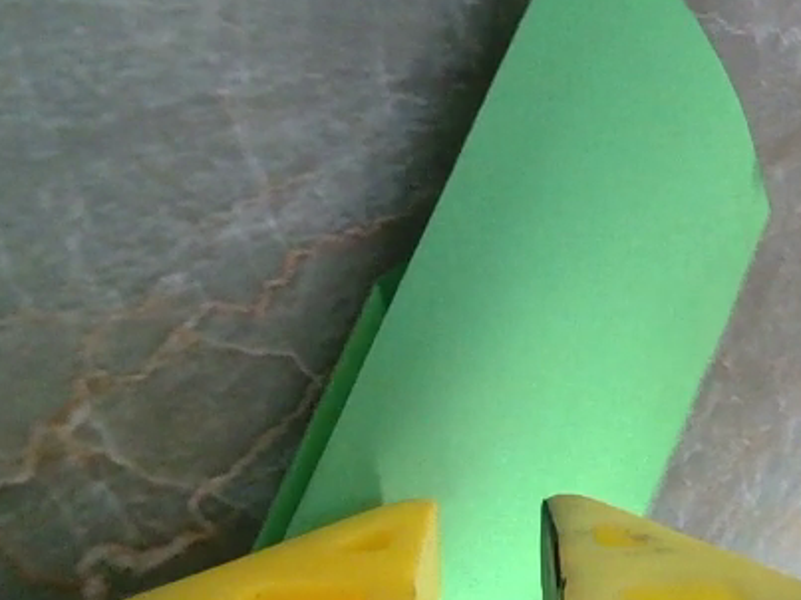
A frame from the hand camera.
### Would the hand remain short of the green paper at pixel 557,318 following a 0.02 metres forward move along its axis?
yep

### What left-right and up-down translation of the end effector aligns it with the green paper at pixel 557,318, leaving depth alone (meters)?
right: 0.01 metres, up: 0.01 metres

